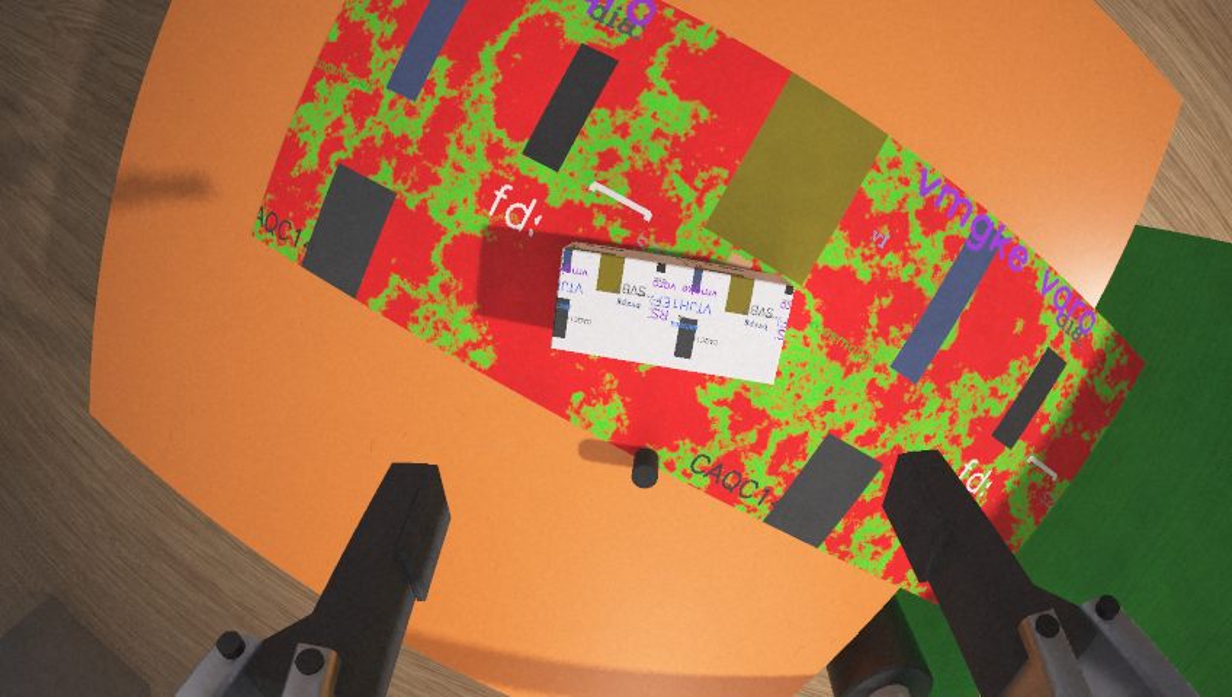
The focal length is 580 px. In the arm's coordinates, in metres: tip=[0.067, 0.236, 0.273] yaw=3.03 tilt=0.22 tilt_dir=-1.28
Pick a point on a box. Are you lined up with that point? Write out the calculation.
Box: at (670, 311)
Going straight down, the gripper lands at: (673, 300)
Offset right in the picture ~ -0.001 m
Offset up in the picture ~ -0.006 m
Picture right, in the arm's axes = (cos(yaw), sin(yaw)) = (cos(3.03), sin(3.03)) = (-0.994, 0.111)
Picture up, in the arm's axes = (-sin(yaw), cos(yaw)) = (-0.111, -0.994)
Move = offset right * picture right + offset up * picture up = -0.001 * (-0.994, 0.111) + (-0.006) * (-0.111, -0.994) = (0.002, 0.006) m
New position = tip + move = (0.067, 0.236) + (0.002, 0.006) = (0.069, 0.242) m
Distance to move = sqrt(0.002**2 + 0.006**2) = 0.006 m
Lined up (within 0.02 m)? 0.006 < 0.02, so yes
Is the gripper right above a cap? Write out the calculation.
Cap: at (645, 468)
Going straight down, the gripper lands at: (673, 300)
Offset right in the picture ~ -0.015 m
Offset up in the picture ~ -0.107 m
Picture right, in the arm's axes = (cos(yaw), sin(yaw)) = (cos(3.03), sin(3.03)) = (-0.994, 0.111)
Picture up, in the arm's axes = (-sin(yaw), cos(yaw)) = (-0.111, -0.994)
Move = offset right * picture right + offset up * picture up = -0.015 * (-0.994, 0.111) + (-0.107) * (-0.111, -0.994) = (0.027, 0.105) m
New position = tip + move = (0.067, 0.236) + (0.027, 0.105) = (0.094, 0.341) m
Distance to move = sqrt(0.027**2 + 0.105**2) = 0.108 m
Lined up (within 0.02 m)? 0.108 >= 0.02, so no
